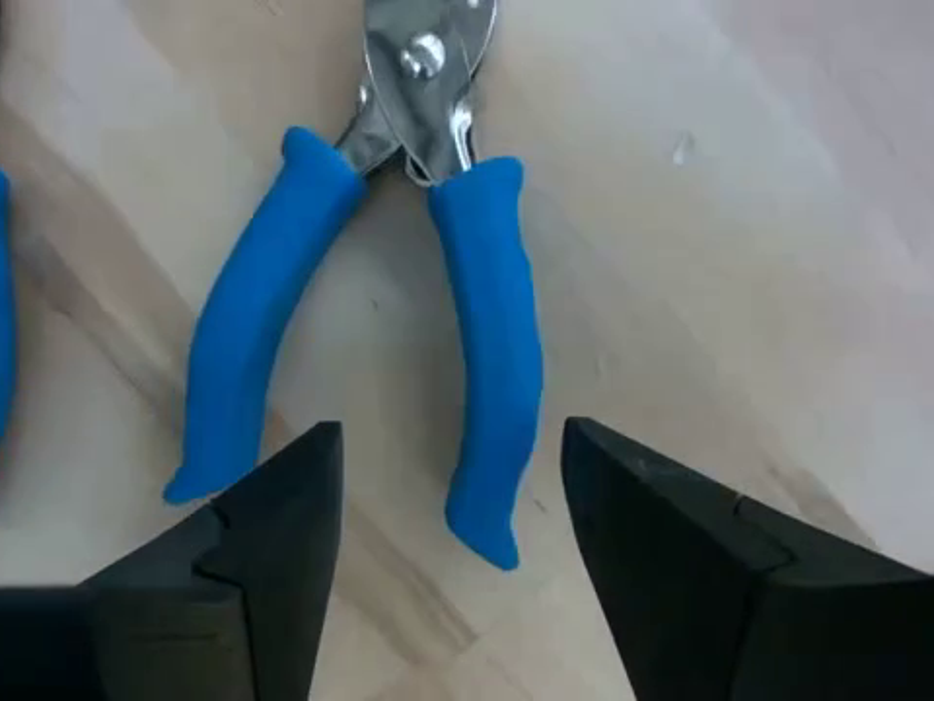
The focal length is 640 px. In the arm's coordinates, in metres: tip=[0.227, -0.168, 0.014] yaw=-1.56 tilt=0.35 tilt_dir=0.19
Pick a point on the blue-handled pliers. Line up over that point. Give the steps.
Blue-handled pliers: at (429, 36)
Going straight down, the gripper lands at: (463, 447)
Error right in the image ≈ -0.006 m
Error up in the image ≈ 0.076 m
Image right, in the arm's axes = (cos(yaw), sin(yaw)) = (cos(-1.56), sin(-1.56)) = (0.011, -1.000)
Image up, in the arm's axes = (-sin(yaw), cos(yaw)) = (1.000, 0.011)
Move = error right × image right + error up × image up = -0.006 × (0.011, -1.000) + 0.076 × (1.000, 0.011) = (0.076, 0.007) m
New position = tip + move = (0.227, -0.168) + (0.076, 0.007) = (0.303, -0.161) m
Length of the move = √(0.076² + 0.007²) = 0.076 m
Lined up already (within 0.02 m)? 0.076 ≥ 0.02, so no
